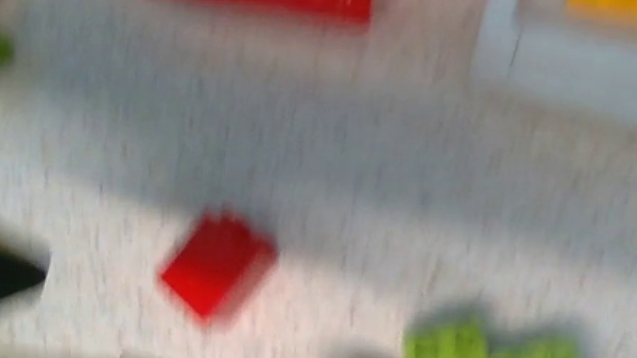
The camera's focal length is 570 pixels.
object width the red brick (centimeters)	4.3
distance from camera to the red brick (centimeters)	23.9
